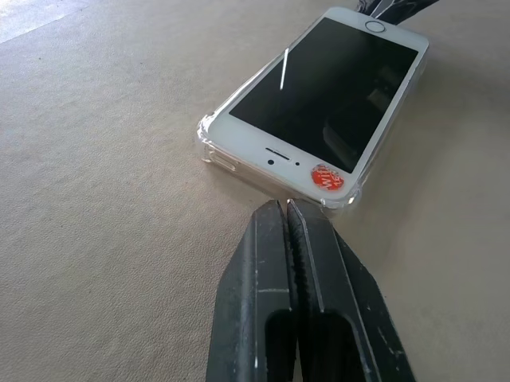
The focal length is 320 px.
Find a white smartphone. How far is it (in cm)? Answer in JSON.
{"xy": [312, 143], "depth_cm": 11.5}
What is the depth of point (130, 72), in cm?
14.1
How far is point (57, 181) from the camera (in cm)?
10.2
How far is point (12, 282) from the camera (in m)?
0.082
